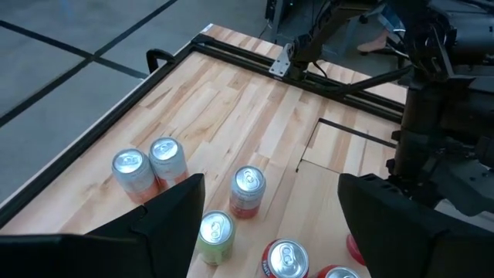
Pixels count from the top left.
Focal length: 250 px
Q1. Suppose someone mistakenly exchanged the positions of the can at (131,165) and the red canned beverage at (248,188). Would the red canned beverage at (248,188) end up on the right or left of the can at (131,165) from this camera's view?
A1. left

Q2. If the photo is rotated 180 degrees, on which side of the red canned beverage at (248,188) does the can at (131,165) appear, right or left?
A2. right

